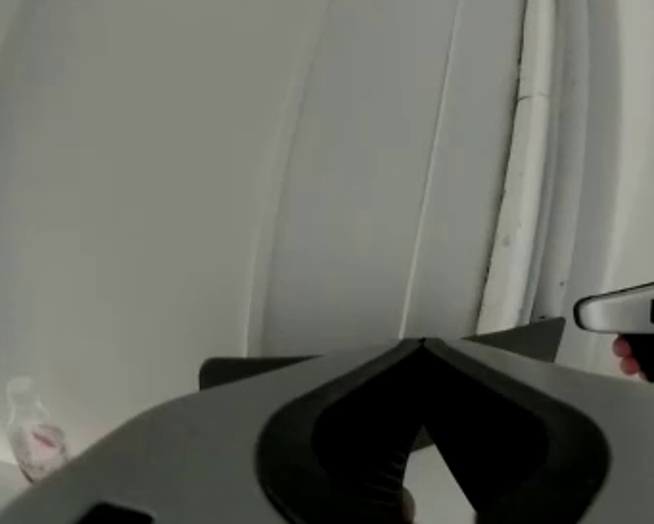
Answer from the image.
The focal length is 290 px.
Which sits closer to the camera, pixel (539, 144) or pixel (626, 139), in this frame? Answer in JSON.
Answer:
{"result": "pixel (539, 144)"}
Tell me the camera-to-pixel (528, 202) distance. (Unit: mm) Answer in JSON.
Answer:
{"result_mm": 578}
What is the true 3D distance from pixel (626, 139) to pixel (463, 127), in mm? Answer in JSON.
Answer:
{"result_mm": 859}
